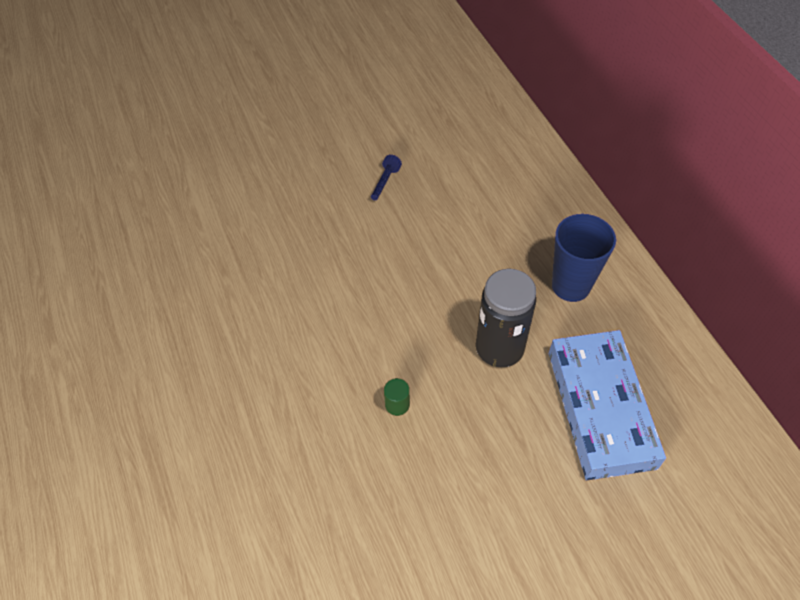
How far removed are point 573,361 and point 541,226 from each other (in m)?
0.249

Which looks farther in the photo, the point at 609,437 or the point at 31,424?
the point at 31,424

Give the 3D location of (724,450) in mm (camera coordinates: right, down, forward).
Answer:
(390, 181, 911)

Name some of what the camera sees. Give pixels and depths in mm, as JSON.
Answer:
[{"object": "cup", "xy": [584, 244], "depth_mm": 1013}, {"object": "cylinder", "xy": [397, 396], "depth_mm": 912}]

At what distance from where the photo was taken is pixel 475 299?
1.038m

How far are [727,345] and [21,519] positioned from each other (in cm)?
119.7

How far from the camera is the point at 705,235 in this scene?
1.369m

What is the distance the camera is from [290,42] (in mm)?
1348

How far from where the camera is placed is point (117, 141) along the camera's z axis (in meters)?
1.220

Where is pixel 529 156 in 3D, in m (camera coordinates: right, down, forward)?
(0.203, -0.224, 1.184)

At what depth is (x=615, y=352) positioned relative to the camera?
94.4 centimetres

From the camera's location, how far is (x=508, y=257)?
42.37 inches

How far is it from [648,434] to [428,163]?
0.534 metres

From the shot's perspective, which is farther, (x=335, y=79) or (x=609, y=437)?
(x=335, y=79)

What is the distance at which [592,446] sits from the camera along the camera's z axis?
0.876 metres

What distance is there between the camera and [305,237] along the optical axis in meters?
1.103

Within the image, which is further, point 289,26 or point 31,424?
point 289,26

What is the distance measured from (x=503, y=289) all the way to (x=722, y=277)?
0.670 m
